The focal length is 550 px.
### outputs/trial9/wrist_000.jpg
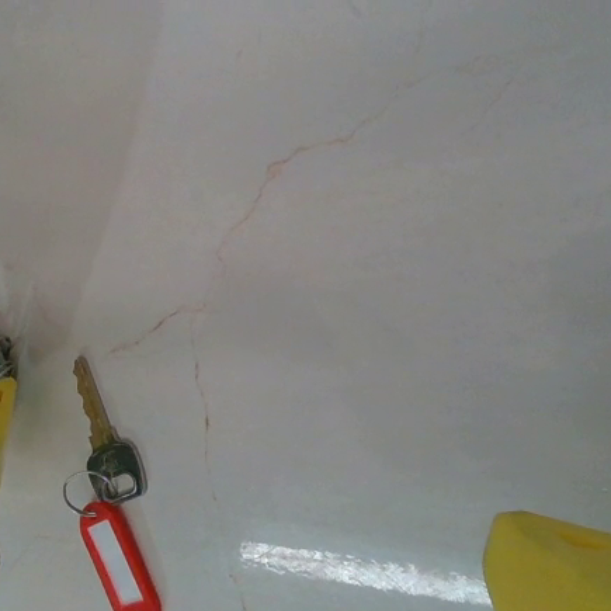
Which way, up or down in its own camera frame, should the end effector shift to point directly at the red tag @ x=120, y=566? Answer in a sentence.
Head down to aim at the red tag @ x=120, y=566.
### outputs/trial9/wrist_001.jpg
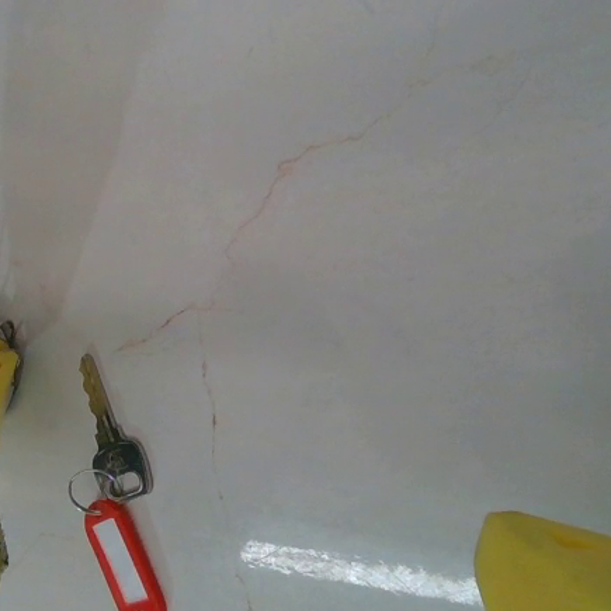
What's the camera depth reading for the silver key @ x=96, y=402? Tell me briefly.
19.4 centimeters, roughly.
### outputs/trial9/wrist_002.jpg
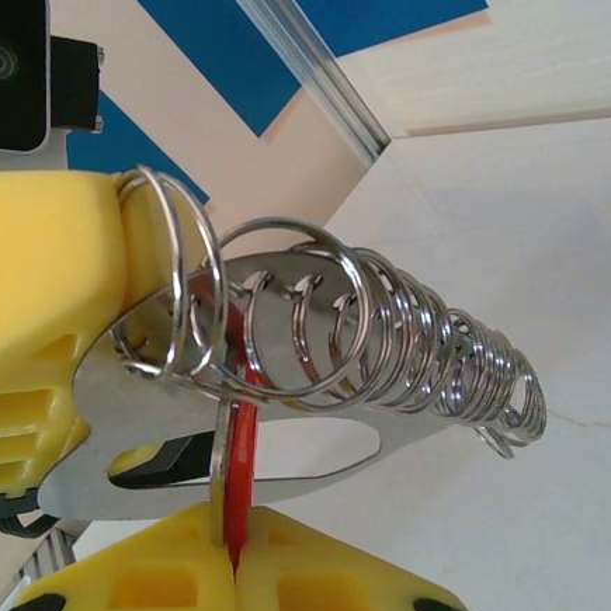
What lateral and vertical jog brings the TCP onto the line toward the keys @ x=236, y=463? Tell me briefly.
About 0.1 centimeters to the left and 2.0 centimeters up.
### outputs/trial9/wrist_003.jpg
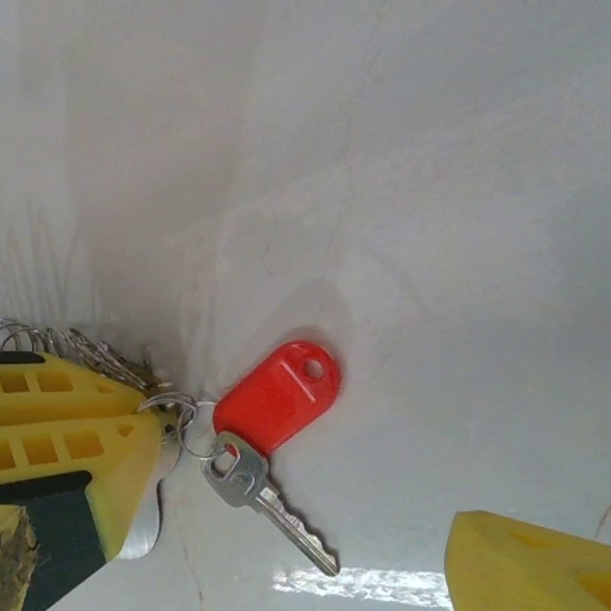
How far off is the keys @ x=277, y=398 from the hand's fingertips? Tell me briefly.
About 6.9 centimeters straight-line.
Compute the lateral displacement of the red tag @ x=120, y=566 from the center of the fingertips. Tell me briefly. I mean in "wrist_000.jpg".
Close to 4.1 centimeters to the left.
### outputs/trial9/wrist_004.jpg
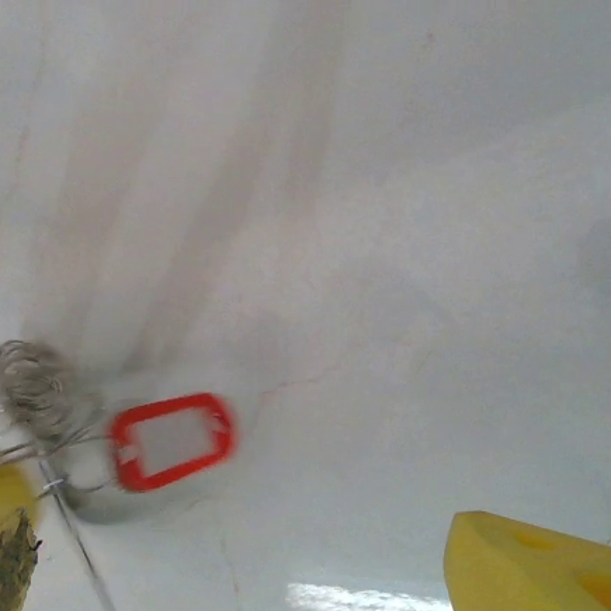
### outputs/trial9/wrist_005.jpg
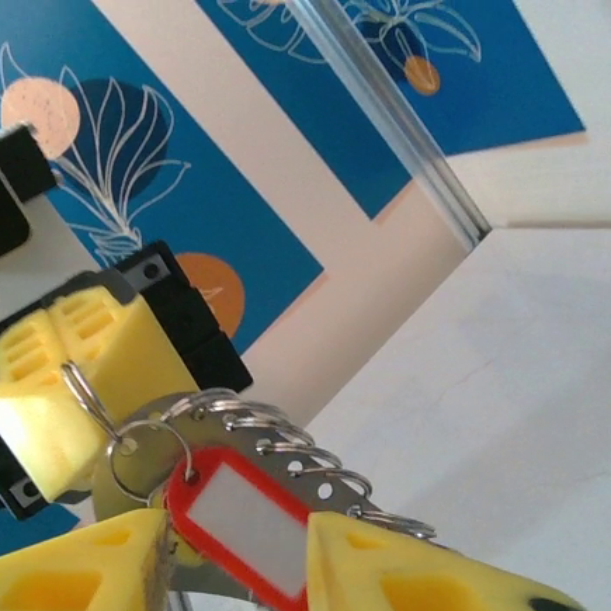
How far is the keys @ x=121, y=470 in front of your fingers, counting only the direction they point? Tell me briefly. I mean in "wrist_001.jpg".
7.8 centimeters in the pointing direction.
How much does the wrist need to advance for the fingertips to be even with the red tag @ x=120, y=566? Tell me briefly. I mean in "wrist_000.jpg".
6.6 centimeters forward.
